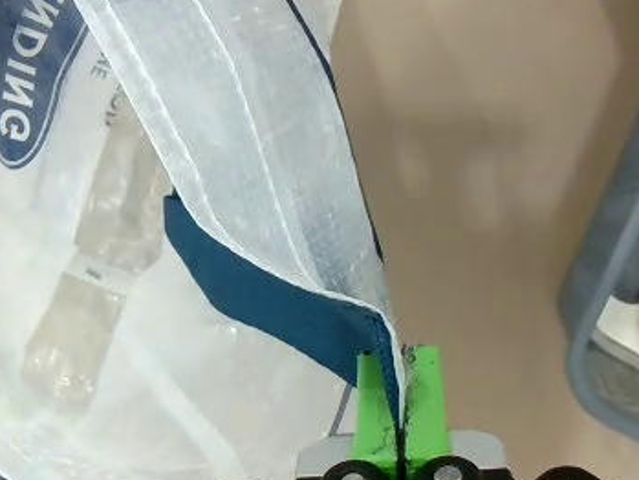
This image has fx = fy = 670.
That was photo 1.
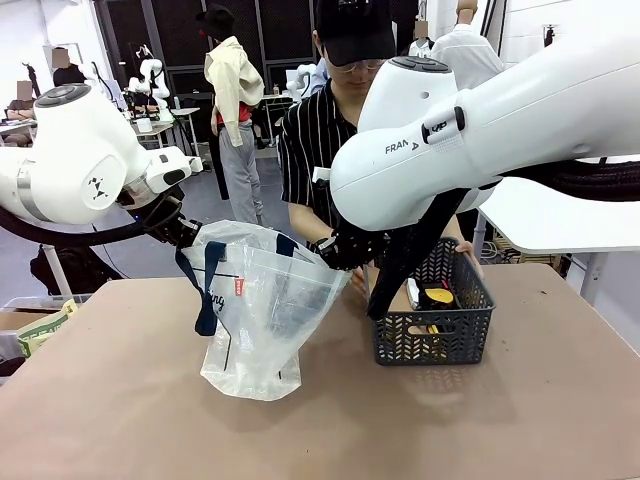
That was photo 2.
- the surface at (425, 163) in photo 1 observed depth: 35.1 cm.
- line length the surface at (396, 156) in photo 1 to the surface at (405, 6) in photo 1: 8.6 cm.
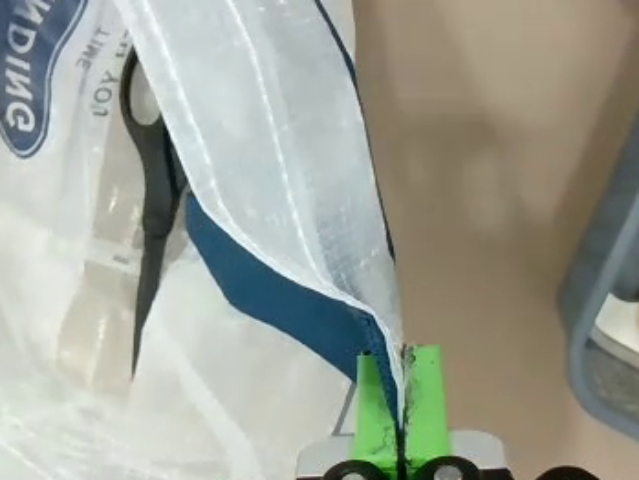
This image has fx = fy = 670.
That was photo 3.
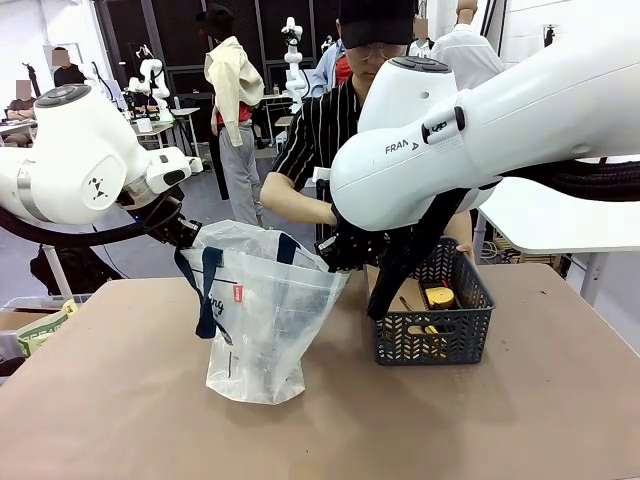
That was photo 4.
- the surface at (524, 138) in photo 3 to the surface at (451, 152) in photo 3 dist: 4.0 cm.
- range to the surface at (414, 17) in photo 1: 35.5 cm.
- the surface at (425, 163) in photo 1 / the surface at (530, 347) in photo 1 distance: 11.1 cm.
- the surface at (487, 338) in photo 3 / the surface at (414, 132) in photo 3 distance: 11.5 cm.
